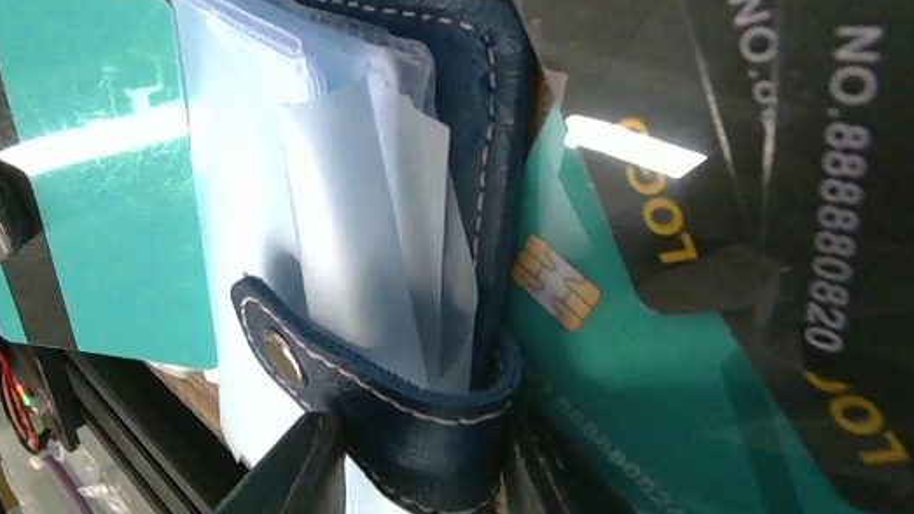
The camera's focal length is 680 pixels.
Q1. Does the teal credit card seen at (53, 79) have to be shifted right or left in the frame to come in line with the gripper?
A. left B. right
A1. B

Q2. Is the gripper's fingertip position past the teal credit card after moving 2 cm forward?
A. No B. Yes
A2. A

Q3. Which vertical direction, in this photo, should the gripper move to close the distance between itself and the teal credit card?
A. down B. up
A3. B

